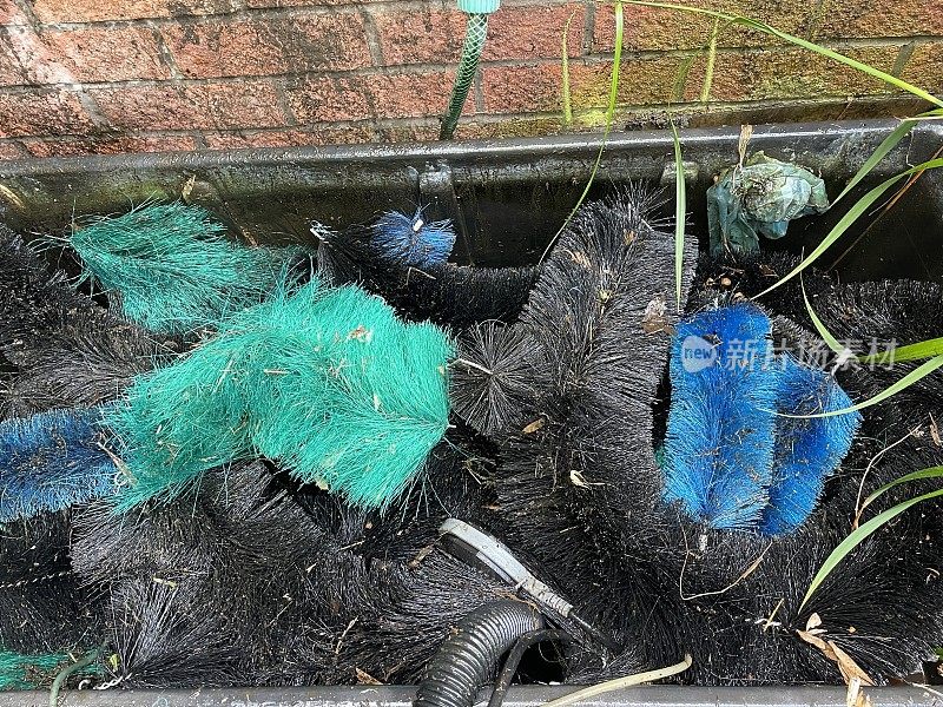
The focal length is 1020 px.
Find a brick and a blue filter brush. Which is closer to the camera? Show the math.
Brick: pixel (790, 76), depth ≈ 122.3 cm
Blue filter brush: pixel (721, 417), depth ≈ 85.8 cm
Compare the depths: 85.8 < 122.3
Closer to the camera: blue filter brush
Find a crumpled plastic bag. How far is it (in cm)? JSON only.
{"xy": [760, 203], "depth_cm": 93.0}
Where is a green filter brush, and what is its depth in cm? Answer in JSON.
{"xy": [295, 400], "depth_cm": 88.7}
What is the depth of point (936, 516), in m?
0.827
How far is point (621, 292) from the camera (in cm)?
88.2
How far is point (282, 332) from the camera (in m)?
0.896
